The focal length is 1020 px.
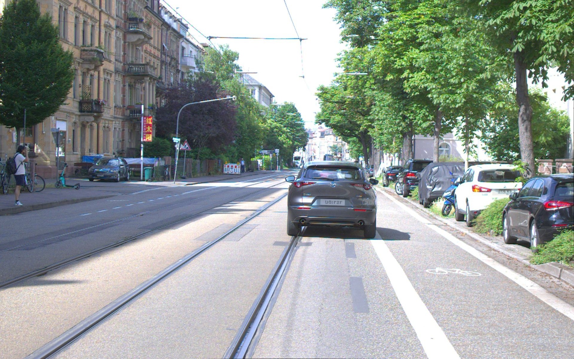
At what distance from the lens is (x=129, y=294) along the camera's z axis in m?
11.3

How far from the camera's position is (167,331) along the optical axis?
8.98 m

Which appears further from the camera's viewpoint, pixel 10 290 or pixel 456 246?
pixel 456 246

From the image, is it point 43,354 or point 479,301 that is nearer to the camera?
point 43,354

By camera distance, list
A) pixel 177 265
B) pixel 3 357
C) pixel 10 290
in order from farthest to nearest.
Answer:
pixel 177 265
pixel 10 290
pixel 3 357

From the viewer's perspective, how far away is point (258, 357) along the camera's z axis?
26.1 feet

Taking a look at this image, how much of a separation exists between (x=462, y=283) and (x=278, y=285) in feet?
8.16

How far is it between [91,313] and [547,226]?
9.94 meters

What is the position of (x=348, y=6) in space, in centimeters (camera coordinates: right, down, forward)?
(338, -894, 5445)

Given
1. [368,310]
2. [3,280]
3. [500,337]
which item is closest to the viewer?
[500,337]

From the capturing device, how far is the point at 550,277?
566 inches

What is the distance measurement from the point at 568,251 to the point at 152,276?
668 centimetres

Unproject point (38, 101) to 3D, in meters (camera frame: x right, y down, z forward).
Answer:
(-11.47, -3.43, 47.60)

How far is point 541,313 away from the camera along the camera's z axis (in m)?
10.8

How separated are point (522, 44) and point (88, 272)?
1237cm

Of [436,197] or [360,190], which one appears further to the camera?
[436,197]

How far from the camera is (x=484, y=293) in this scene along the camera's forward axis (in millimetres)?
12322

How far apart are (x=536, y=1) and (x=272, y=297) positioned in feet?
40.2

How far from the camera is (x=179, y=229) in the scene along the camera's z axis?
2152cm

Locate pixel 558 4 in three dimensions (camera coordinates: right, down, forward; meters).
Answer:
(5.56, -3.47, 20.84)

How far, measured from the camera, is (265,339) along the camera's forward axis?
8.77 meters

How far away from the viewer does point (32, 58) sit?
47547 mm

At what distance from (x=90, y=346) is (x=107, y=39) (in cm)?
6994
